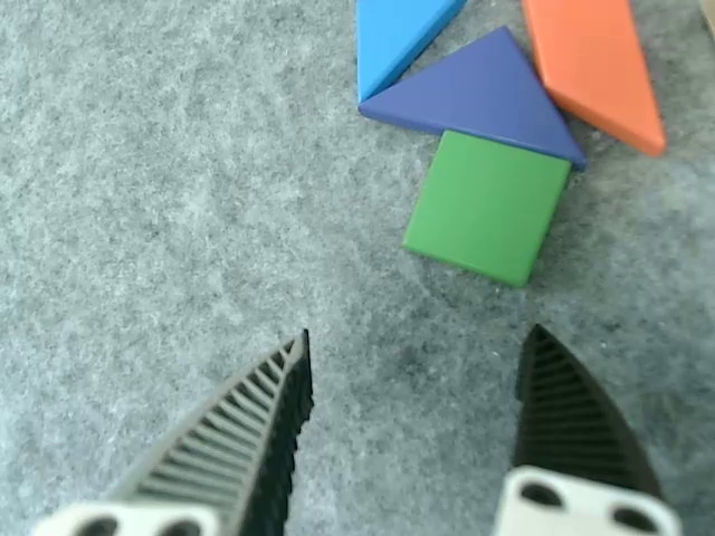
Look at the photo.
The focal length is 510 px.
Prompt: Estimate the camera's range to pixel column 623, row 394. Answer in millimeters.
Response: 120 millimeters or so.

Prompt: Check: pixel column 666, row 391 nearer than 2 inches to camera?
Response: no

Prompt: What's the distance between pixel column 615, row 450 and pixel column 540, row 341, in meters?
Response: Estimated: 0.032 meters.

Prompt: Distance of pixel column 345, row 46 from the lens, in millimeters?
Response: It's about 157 millimeters away.

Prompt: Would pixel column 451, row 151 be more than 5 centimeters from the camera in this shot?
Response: yes

